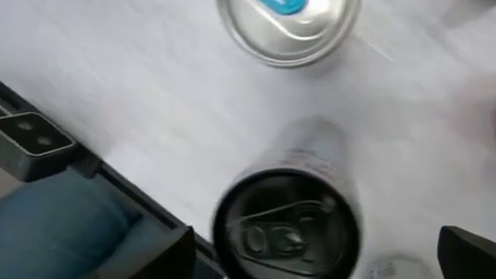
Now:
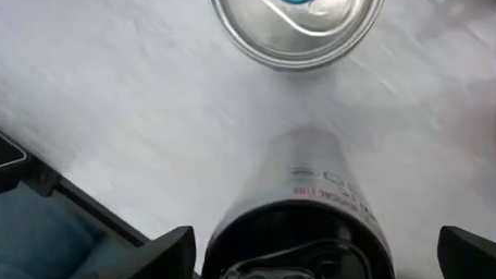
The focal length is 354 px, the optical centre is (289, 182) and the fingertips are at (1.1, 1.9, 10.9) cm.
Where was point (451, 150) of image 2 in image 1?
[452, 140]
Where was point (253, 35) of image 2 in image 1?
[255, 40]
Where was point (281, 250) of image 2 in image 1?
[272, 208]
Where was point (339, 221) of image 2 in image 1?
[318, 187]
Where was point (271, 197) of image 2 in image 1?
[264, 167]
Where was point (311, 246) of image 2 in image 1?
[295, 206]
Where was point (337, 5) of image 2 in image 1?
[320, 15]
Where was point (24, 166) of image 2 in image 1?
[72, 151]
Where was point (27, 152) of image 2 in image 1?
[75, 139]
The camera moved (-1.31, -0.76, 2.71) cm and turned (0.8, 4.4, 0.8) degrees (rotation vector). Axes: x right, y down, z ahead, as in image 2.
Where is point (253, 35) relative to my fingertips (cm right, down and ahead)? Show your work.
Same point in image 1: (255, 40)
Lens distortion: small
Corrected for the turn = (255, 40) rotated by (-0.8, -4.4, -0.8) degrees = (226, 45)
Shift in x = 226 − 253 = -27 px
Pixels from centre = 226 − 289 = -63 px
Depth = (focal length × move right − pixels from centre × move ahead) / shift = (354 × (-1.31) − (-63) × 2.71) / (-27) = (-463.74 − (-170.73)) / (-27) = -293.01 / (-27) = 10.9 cm
Right of the camera = (x − centre x) × depth / focal length = (253 − 289) × 10.9 / 354 = -1.1 cm
Down from the camera = (y − centre y) × depth / focal length = (35 − 182) × 10.9 / 354 = -4.5 cm
From the fingertips = (right, down, depth) − fingertips = (-1.1, -4.5, 10.9) − (1.1, 1.9, 10.9) = (-2.2, -6.4, 0.0) cm
Between the fingers? no
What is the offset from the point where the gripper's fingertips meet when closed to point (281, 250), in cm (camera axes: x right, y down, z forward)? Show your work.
Same point in image 1: (272, 208)
Lens distortion: small
Corrected for the turn = (272, 208) rotated by (-0.8, -4.4, -0.8) degrees = (245, 214)
Shift in x = 245 − 281 = -36 px
Pixels from centre = 245 − 289 = -44 px
Depth = (focal length × move right − pixels from centre × move ahead) / shift = (354 × (-1.31) − (-44) × 2.71) / (-36) = (-463.74 − (-119.24)) / (-36) = -344.5 / (-36) = 9.6 cm
Right of the camera = (x − centre x) × depth / focal length = (281 − 289) × 9.6 / 354 = -0.2 cm
Down from the camera = (y − centre y) × depth / focal length = (250 − 182) × 9.6 / 354 = 1.8 cm
From the fingertips = (right, down, depth) − fingertips = (-0.2, 1.8, 9.6) − (1.1, 1.9, 10.9) = (-1.3, -0.1, -1.3) cm
Between the fingers? yes
